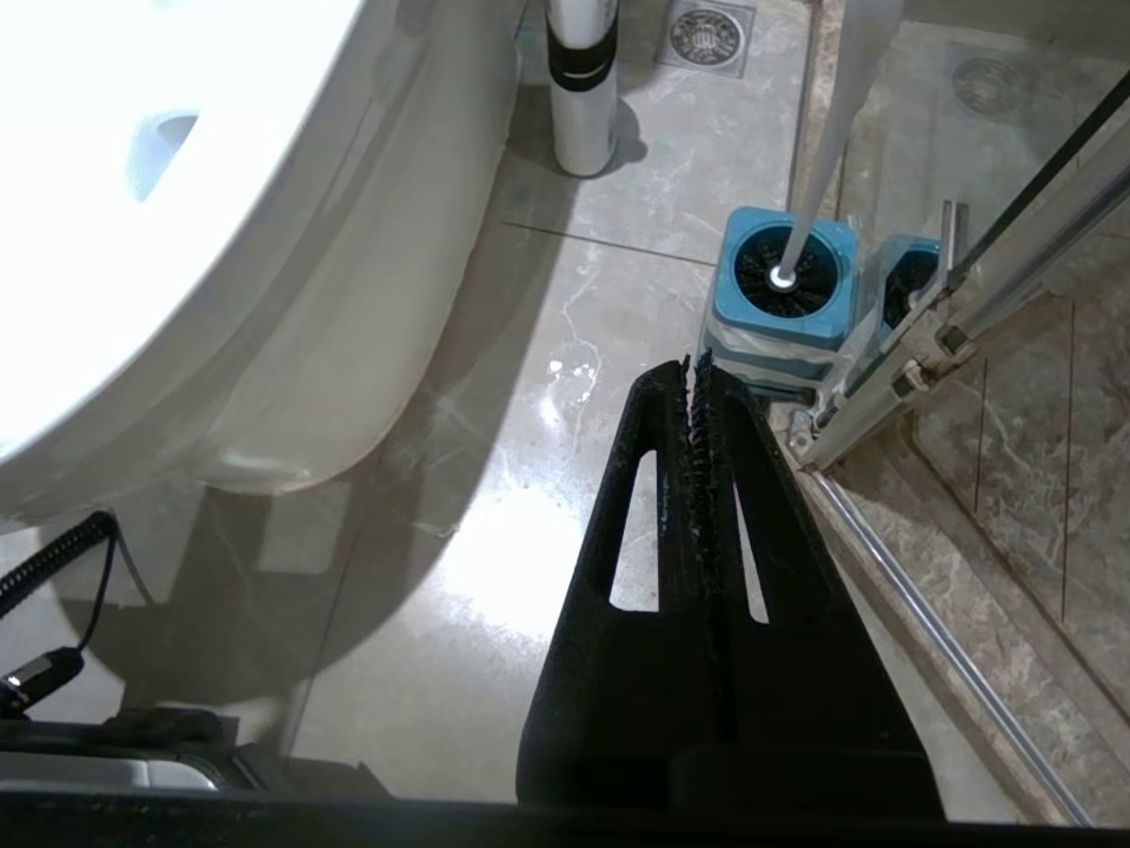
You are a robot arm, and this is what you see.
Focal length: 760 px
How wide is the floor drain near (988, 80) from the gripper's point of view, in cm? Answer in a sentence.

The width across the floor drain near (988, 80) works out to 7.9 cm.

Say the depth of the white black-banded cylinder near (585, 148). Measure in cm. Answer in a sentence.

From the lens, the white black-banded cylinder near (585, 148) is about 74.6 cm away.

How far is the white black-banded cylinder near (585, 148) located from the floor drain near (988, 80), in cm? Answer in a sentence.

The distance from the white black-banded cylinder near (585, 148) to the floor drain near (988, 80) is 45.5 cm.

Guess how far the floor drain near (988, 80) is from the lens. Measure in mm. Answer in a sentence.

The floor drain near (988, 80) appears at a camera distance of 816 mm.

